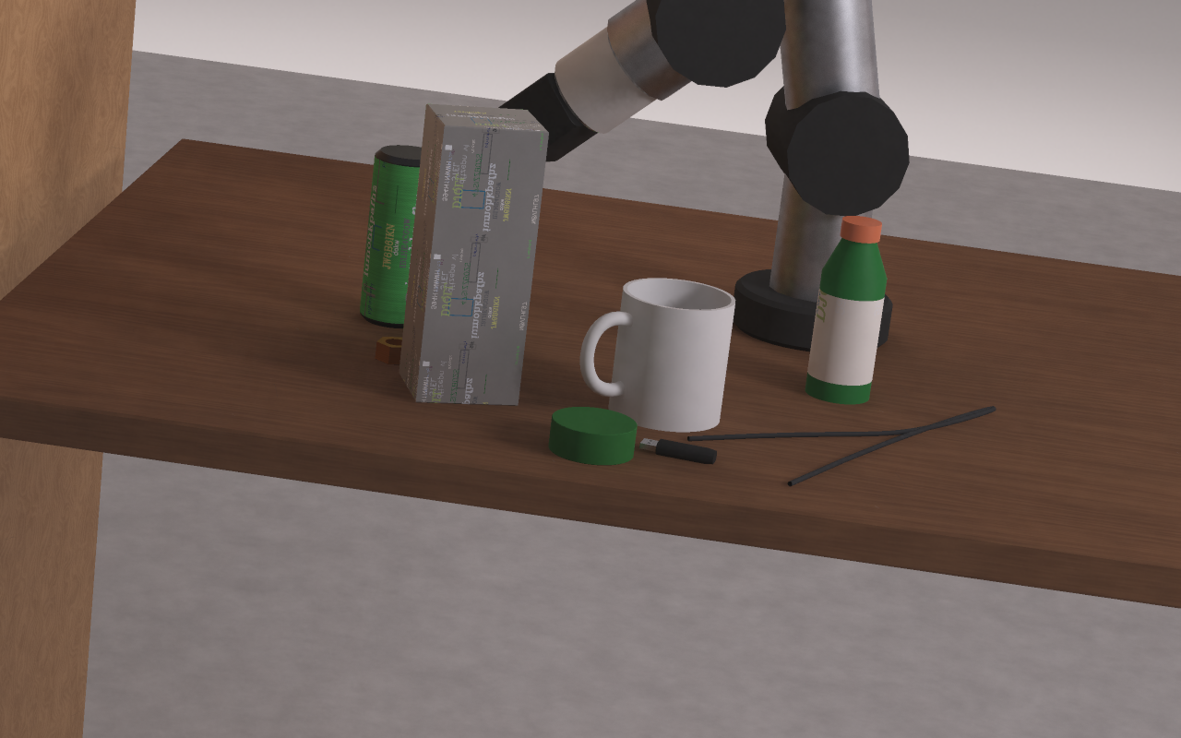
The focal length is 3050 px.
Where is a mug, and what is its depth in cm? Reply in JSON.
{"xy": [665, 353], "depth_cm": 216.6}
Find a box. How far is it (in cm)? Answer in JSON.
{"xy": [472, 255], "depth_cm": 215.4}
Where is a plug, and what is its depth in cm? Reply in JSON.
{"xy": [680, 450], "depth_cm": 212.1}
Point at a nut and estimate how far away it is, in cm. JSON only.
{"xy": [388, 350], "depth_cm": 225.6}
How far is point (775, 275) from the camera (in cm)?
245.0
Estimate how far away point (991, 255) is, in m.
2.793
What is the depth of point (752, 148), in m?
6.711
